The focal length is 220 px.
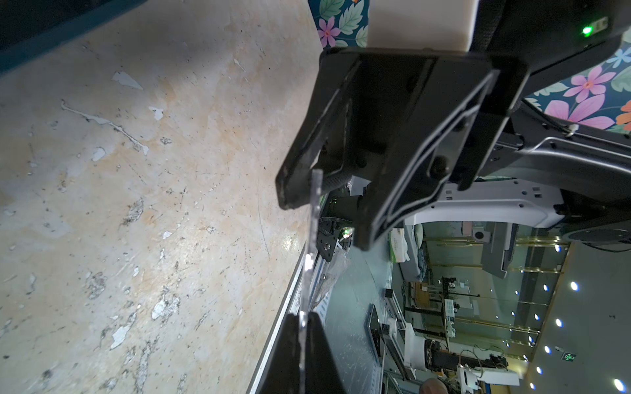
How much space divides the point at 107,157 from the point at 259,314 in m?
0.227

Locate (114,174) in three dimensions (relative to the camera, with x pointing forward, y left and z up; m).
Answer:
(0.172, 0.149, 0.017)

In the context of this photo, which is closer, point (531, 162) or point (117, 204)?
point (117, 204)

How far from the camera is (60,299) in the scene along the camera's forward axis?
14.2 cm

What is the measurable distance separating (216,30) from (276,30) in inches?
5.70

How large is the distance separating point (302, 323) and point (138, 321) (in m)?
0.172

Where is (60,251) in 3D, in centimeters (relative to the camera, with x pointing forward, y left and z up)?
(14.4, 16.1, -3.3)

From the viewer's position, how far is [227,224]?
25.6 cm

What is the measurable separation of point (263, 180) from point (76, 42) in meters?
0.206

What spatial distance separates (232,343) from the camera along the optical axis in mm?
246

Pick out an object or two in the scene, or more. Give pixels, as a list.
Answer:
- clear straight ruler [311, 232]

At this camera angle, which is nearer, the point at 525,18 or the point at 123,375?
the point at 525,18

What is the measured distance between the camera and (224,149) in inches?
10.30

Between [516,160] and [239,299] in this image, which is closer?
[516,160]

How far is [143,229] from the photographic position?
7.28 inches

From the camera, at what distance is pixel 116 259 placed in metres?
0.168

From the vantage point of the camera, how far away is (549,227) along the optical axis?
29.5 centimetres

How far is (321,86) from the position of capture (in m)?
0.101
